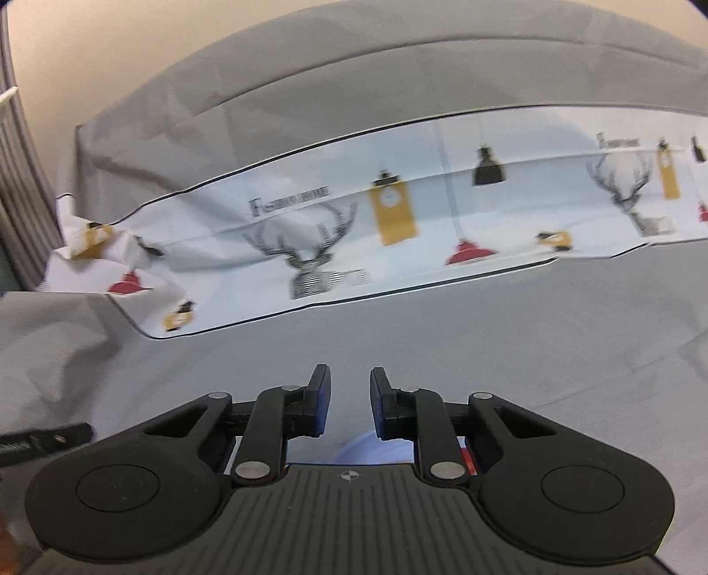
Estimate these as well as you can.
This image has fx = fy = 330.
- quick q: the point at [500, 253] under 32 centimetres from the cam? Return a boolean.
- False
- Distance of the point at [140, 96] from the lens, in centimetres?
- 44.0 centimetres
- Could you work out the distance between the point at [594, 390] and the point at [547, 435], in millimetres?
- 274 millimetres
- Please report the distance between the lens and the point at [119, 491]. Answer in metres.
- 0.042 metres
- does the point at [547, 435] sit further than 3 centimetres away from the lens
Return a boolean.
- True
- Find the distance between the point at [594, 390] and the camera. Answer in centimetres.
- 25.6 centimetres
